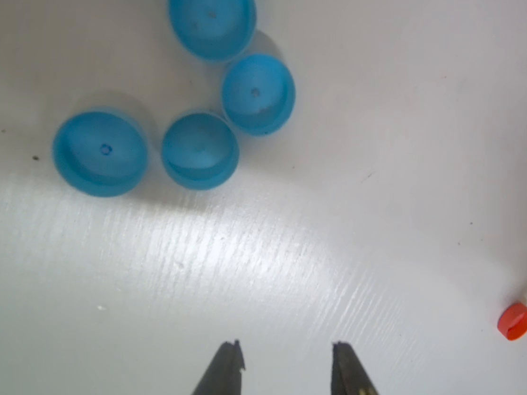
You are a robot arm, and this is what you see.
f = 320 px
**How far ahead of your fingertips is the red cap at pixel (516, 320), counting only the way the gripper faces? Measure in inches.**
Along where the gripper points, the separation between its tips and the red cap at pixel (516, 320) is 3.7 in.

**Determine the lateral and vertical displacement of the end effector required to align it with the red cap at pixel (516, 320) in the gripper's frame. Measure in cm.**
In the tool frame, pointing the fingers straight at the red cap at pixel (516, 320) calls for a shift of 16.2 cm right and 9.6 cm down.

